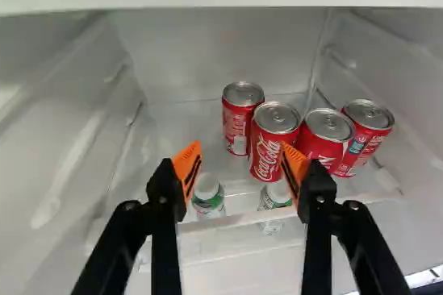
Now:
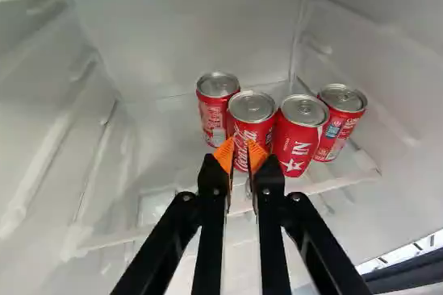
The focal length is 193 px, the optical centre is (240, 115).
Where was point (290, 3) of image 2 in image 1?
[315, 17]
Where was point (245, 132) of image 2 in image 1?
[269, 142]
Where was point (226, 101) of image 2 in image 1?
[251, 110]
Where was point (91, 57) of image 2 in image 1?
[124, 61]
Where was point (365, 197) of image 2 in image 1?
[384, 218]
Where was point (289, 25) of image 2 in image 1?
[313, 38]
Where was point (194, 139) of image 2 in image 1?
[213, 144]
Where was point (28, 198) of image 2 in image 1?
[62, 191]
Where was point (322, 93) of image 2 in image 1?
[347, 108]
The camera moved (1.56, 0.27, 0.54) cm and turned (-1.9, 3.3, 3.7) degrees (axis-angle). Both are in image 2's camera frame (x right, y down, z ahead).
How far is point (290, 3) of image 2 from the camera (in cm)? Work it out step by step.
In image 1: (315, 17)
Lens distortion: small
Without the rotation = (315, 17) rotated by (1.9, -3.3, -3.7) degrees = (297, 7)
Shift in x = 297 - 290 = 7 px, too small to triangulate
Depth by eye ≈ 35.5 cm
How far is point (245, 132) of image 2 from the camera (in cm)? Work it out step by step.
In image 1: (269, 142)
Lens distortion: small
Without the rotation = (269, 142) rotated by (1.9, -3.3, -3.7) degrees = (259, 134)
Shift in x = 259 - 245 = 14 px
Pixels from centre = 259 - 240 = 19 px
Depth = (focal length · move right - pixels from centre · move ahead) / shift = (193 · 1.56 - 19 · 0.54) / 14 = (301.08 - 10.26) / 14 = 290.82 / 14 = 20.8 cm
